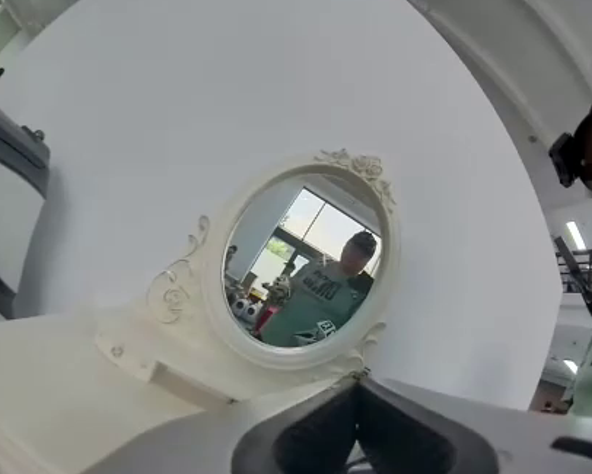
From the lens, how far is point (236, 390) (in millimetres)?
504

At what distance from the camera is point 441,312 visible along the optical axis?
63.7 centimetres

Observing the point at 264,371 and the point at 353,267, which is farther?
the point at 353,267

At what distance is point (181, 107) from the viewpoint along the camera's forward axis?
692 mm

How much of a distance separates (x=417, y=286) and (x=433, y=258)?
0.125 metres

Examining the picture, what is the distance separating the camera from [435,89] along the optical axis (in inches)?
34.32

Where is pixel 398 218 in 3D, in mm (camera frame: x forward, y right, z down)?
(680, 337, -71)

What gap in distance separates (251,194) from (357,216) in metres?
0.340

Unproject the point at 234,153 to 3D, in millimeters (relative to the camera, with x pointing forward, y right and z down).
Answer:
(672, -191, -250)

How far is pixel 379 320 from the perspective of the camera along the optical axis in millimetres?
609

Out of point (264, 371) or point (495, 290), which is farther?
point (495, 290)

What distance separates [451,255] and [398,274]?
10.10 inches

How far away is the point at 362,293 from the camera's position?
0.660 m

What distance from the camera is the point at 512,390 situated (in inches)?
24.99

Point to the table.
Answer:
[47,393]

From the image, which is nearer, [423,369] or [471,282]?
[423,369]

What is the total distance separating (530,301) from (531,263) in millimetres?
228

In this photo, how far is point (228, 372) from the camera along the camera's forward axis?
53.6cm
